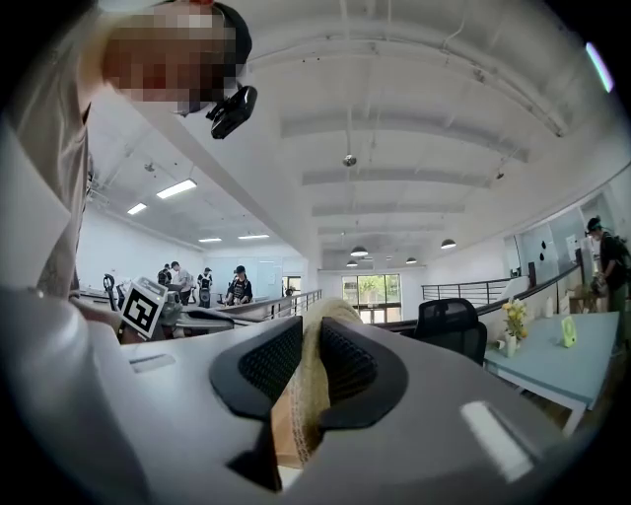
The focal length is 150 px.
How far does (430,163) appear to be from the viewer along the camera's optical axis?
2.647m

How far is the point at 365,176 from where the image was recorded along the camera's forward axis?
3.218 m

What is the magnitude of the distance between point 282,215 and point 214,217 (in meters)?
4.052

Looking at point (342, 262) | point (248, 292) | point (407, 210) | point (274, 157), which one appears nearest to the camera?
point (274, 157)

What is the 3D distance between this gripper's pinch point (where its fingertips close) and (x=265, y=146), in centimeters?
240.3

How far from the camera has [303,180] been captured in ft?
11.312

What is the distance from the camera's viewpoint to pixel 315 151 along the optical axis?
266.6 cm

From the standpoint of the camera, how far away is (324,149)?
2608mm

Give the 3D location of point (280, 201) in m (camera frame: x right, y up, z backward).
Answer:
(-0.590, 0.794, -2.457)

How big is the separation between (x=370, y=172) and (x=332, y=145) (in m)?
1.199

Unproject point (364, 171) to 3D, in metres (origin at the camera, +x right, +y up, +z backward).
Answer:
(1.156, 1.802, -3.174)

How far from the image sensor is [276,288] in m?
5.527

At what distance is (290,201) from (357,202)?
90.14 inches

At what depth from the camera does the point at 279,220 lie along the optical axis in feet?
7.822

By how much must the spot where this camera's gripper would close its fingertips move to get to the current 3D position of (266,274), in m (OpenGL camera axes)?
(-1.904, -1.007, -5.591)

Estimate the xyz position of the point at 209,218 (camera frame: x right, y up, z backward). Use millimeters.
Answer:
(-4043, 1132, -4973)

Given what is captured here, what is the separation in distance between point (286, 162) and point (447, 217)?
585.0 cm

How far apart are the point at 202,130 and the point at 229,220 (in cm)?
513.7

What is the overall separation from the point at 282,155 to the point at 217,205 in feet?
9.841

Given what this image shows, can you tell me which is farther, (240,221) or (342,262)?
(342,262)

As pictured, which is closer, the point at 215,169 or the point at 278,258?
the point at 215,169

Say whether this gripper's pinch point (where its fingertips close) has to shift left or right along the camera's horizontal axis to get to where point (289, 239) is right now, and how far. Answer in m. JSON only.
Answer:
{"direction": "left", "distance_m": 0.525}

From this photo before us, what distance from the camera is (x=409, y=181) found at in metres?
3.297

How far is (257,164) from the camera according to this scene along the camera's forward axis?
64.54 inches

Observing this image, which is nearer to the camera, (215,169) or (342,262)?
(215,169)

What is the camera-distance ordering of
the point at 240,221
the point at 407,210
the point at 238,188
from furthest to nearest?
the point at 240,221
the point at 407,210
the point at 238,188

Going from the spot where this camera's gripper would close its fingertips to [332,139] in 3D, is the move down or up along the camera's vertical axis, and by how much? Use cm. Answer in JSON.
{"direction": "up", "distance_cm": 204.6}
